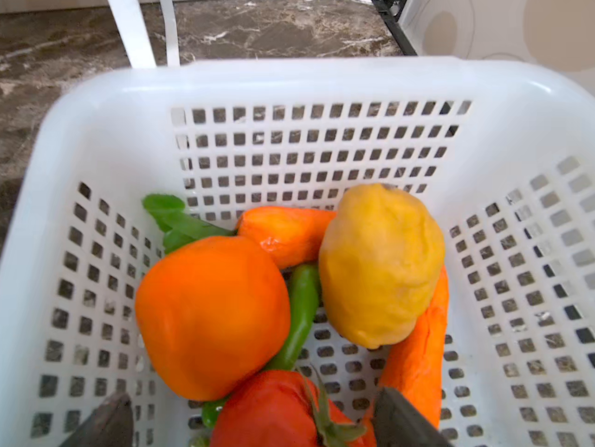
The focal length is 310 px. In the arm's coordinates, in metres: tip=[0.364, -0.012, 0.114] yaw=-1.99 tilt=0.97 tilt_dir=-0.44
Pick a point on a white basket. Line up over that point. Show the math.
White basket: pixel (571, 371)
Spot straight below the gripper: (248, 408)
Error right in the image ≈ 0.160 m
Error up in the image ≈ 0.014 m
Image right, in the arm's axes = (cos(yaw), sin(yaw)) = (cos(-1.99), sin(-1.99)) = (-0.407, -0.913)
Image up, in the arm's axes = (-sin(yaw), cos(yaw)) = (0.913, -0.407)
Move = error right × image right + error up × image up = 0.160 × (-0.407, -0.913) + 0.014 × (0.913, -0.407) = (-0.052, -0.152) m
Target = tip + move = (0.364, -0.012) + (-0.052, -0.152) = (0.312, -0.164) m
Distance to move = √((-0.052)² + (-0.152)²) = 0.161 m
Lined up to begin with (within 0.02 m)? 0.161 ≥ 0.02, so no
